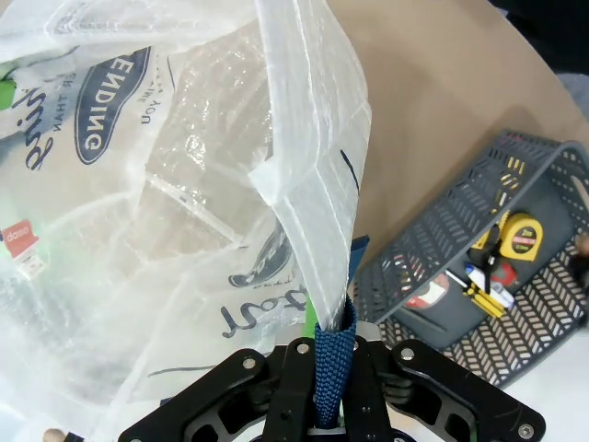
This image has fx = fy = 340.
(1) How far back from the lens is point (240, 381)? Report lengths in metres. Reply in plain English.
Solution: Around 0.090m.
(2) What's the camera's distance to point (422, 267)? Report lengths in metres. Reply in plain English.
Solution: Somewhere near 0.299m.
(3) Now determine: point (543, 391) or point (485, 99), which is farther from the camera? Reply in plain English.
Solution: Point (543, 391) is the farther one.
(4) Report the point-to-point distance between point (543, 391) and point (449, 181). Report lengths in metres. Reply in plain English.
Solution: Around 0.471m, point to point.
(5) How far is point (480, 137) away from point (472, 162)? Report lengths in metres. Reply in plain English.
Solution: The distance is about 0.031m.
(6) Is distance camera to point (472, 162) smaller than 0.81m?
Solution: yep
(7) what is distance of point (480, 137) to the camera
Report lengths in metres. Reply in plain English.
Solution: Somewhere near 0.331m.
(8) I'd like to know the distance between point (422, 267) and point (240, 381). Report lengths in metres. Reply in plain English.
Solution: Straight line: 0.251m.
